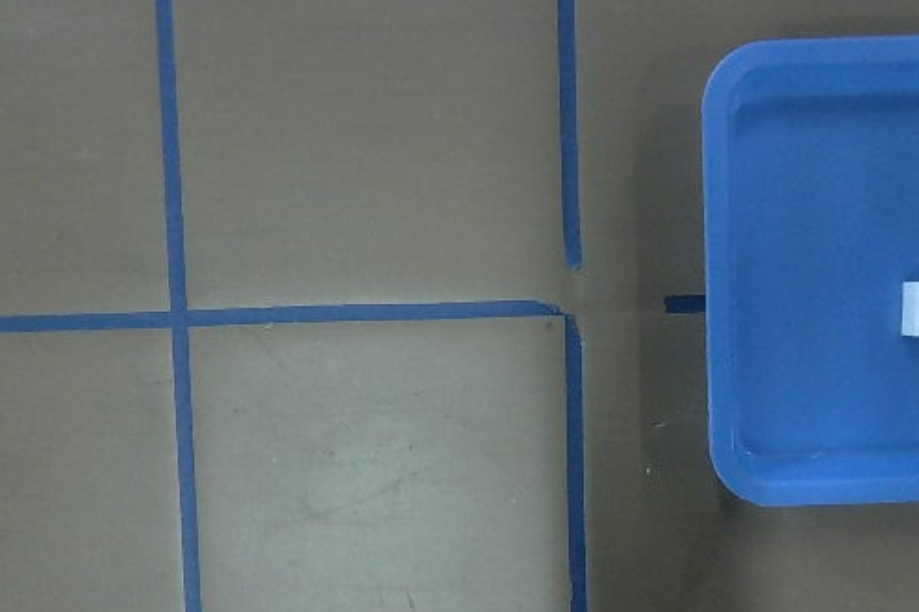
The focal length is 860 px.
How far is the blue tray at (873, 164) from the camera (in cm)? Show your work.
Actual size ≈ 26.2 cm
Edges: (903, 38), (913, 498)
Size in pixels = √((913 − 903)² + (498 − 38)²) = 460 px
Depth = focal length × actual size / size in pixels = 860 × 26.2 / 460 = 49.0 cm
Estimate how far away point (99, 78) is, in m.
0.516
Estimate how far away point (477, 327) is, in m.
0.526
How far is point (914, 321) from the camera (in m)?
0.508
